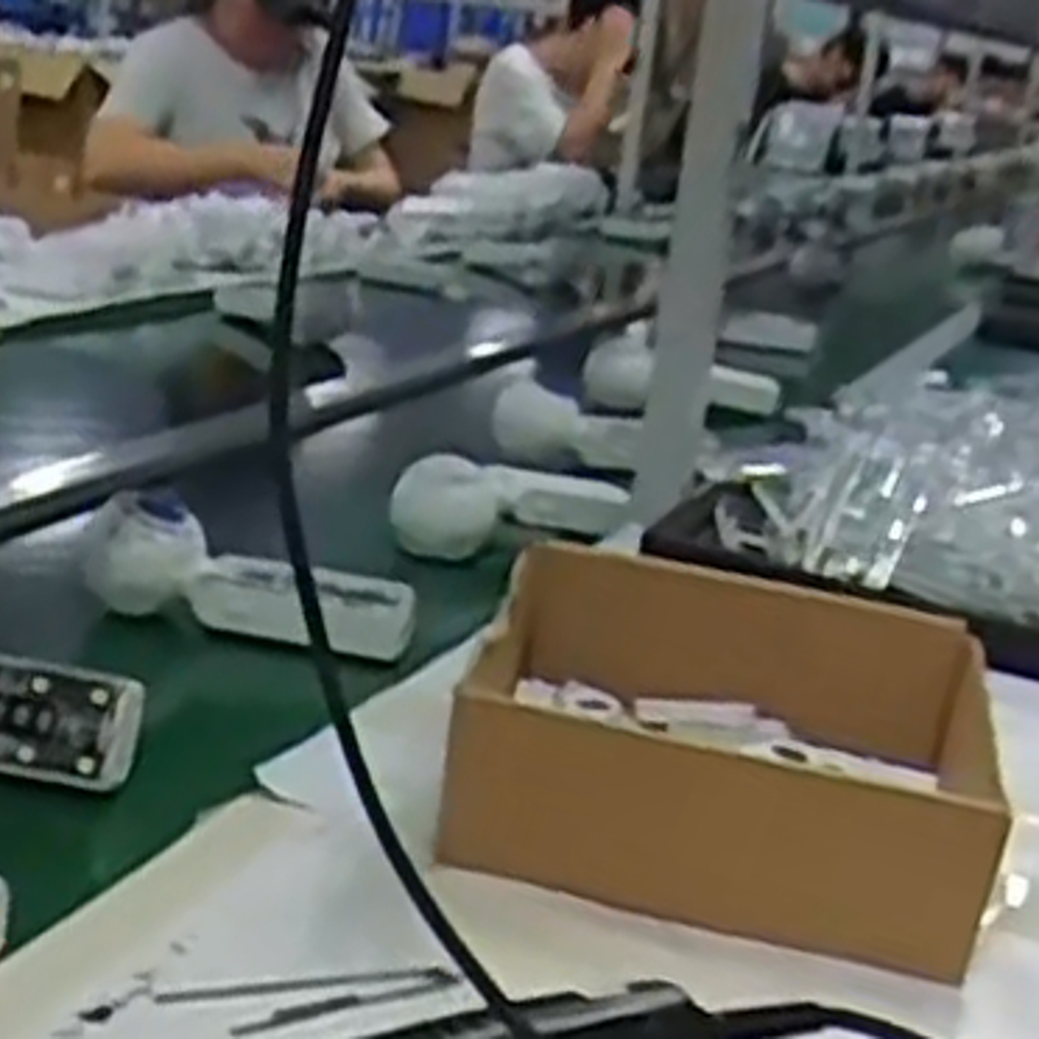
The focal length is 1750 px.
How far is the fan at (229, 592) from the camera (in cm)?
87.0
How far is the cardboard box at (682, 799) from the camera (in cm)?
71.8
